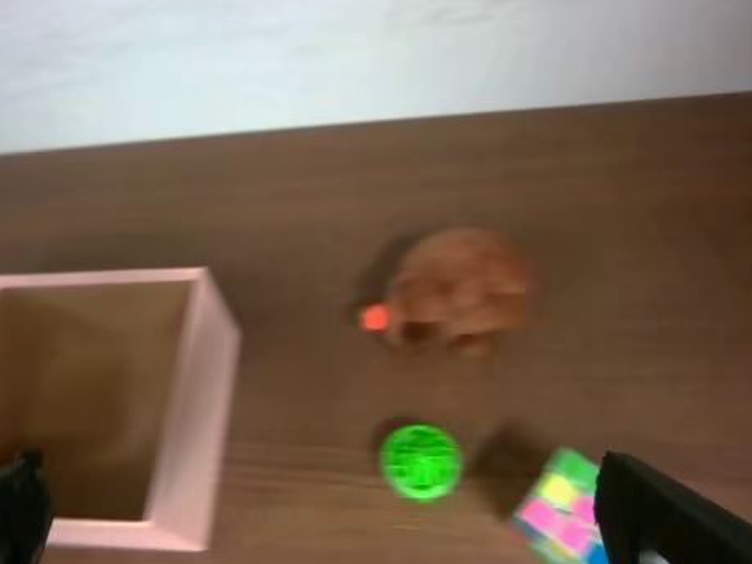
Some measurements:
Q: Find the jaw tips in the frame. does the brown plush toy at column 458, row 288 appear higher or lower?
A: higher
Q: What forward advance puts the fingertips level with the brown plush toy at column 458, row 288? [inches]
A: 11.4in
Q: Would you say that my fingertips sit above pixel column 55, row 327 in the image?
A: no
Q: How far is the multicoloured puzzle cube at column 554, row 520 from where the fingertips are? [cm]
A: 28.9cm
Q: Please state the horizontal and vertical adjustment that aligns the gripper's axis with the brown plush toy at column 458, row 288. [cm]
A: right by 10.8cm; down by 9.3cm
